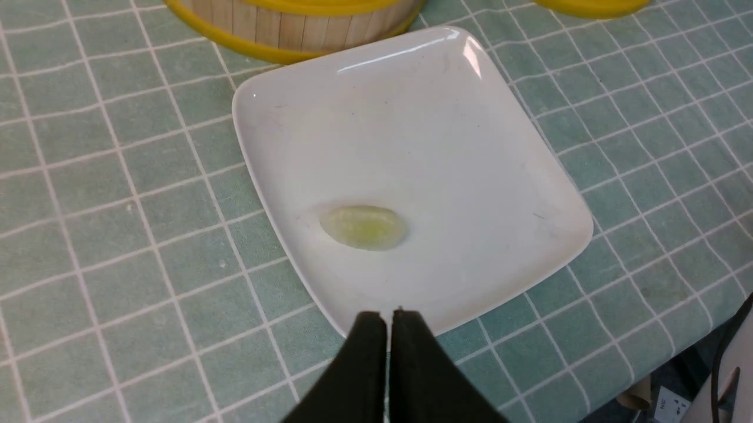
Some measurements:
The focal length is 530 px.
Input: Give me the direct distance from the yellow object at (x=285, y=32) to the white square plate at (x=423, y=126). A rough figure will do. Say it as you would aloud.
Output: Five inches.
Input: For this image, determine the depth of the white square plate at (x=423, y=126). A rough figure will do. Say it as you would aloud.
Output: Eighteen inches.
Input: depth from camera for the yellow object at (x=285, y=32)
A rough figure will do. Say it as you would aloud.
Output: Sixteen inches.
